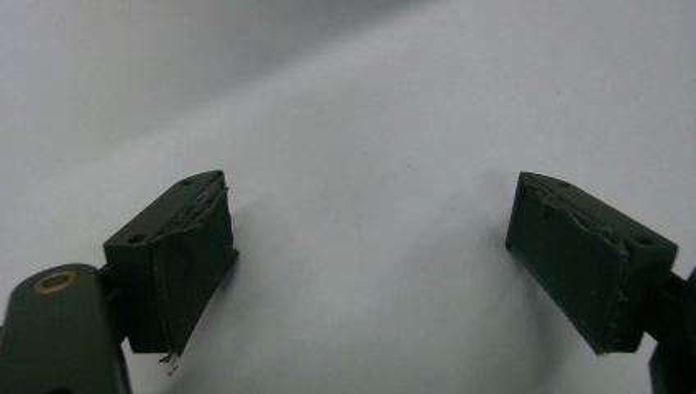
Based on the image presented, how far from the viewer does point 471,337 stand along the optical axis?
0.092m

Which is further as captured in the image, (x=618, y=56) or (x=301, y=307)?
(x=618, y=56)

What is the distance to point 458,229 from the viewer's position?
0.105 m

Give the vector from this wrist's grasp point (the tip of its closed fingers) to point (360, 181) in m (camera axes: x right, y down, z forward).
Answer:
(-0.006, -0.007, 0.000)

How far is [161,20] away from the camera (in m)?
0.141

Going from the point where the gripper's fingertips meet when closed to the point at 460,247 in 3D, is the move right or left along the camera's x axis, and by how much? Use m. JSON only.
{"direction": "right", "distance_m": 0.023}

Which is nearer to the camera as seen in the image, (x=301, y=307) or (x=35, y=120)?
(x=301, y=307)

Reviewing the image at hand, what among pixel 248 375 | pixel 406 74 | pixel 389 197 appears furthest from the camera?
pixel 406 74

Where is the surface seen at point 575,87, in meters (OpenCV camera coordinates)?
(0.083, -0.040, 0.130)

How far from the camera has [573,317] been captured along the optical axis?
72 millimetres

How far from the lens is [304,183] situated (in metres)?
0.111

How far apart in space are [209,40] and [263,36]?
0.021 metres

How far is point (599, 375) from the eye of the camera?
0.292 feet

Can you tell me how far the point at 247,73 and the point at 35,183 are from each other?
76 millimetres

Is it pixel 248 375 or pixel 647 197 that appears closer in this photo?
pixel 248 375

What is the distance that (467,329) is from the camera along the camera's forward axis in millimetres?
93

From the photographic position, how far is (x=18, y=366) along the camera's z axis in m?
0.046

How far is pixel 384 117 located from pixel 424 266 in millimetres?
53

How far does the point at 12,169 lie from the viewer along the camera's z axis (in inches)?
4.40

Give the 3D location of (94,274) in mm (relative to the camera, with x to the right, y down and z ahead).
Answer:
(-44, 14, 62)

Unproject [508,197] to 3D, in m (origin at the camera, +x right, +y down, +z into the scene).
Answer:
(0.049, 0.000, 0.110)

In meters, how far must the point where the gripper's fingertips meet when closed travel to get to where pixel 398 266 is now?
0.021

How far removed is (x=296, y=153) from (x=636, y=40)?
14.2 centimetres

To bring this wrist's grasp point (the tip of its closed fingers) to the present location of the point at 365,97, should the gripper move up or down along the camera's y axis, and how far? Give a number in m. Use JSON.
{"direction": "up", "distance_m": 0.037}

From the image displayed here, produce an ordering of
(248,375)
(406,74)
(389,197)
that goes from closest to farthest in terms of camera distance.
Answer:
(248,375) < (389,197) < (406,74)

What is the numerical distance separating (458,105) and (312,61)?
0.056 metres

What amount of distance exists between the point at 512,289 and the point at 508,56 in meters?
0.090
